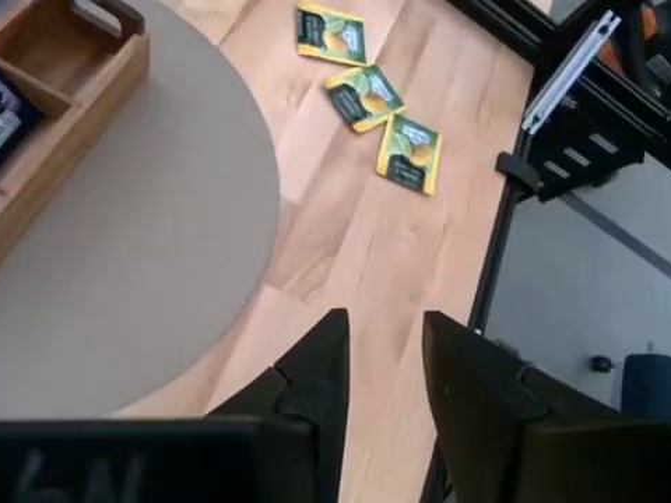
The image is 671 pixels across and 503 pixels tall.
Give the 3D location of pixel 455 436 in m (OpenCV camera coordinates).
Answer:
(0.022, 0.034, 0.082)

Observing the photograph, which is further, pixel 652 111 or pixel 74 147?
pixel 652 111

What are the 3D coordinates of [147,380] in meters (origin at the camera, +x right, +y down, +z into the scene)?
(-0.135, 0.093, 0.326)

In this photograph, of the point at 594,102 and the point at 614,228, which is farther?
the point at 614,228

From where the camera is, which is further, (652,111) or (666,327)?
(666,327)

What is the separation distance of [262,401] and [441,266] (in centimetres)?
40.5

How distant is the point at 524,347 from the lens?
1.509 meters

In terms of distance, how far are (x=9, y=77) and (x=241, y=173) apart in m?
0.171

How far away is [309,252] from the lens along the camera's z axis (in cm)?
40.3

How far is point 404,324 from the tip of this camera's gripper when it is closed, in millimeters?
317

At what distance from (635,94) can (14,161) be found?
2.446 feet

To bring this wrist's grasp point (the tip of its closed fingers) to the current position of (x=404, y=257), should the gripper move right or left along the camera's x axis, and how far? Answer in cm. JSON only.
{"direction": "right", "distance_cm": 5.4}

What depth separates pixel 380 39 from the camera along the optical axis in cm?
50.6

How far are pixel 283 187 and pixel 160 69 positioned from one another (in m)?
0.147

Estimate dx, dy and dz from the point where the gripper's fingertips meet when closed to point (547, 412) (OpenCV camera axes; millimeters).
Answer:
(15, 1, -50)

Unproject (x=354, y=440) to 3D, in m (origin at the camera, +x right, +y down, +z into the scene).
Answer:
(0.016, 0.156, 0.371)

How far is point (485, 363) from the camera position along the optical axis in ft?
0.245

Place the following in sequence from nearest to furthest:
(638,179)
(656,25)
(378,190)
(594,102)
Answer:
(378,190) < (594,102) < (656,25) < (638,179)

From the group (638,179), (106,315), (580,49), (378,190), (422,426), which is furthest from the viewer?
(638,179)

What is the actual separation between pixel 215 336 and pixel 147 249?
0.085 meters

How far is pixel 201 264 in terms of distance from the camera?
1.192ft

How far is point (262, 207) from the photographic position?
39.6 centimetres

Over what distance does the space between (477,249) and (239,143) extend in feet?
0.862

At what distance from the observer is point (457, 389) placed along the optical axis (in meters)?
0.079

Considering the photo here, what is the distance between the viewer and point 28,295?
12.33 inches

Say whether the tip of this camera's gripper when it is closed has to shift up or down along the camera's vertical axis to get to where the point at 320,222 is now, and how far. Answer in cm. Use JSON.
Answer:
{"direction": "up", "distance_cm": 4.6}

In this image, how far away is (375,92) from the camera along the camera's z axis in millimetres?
475
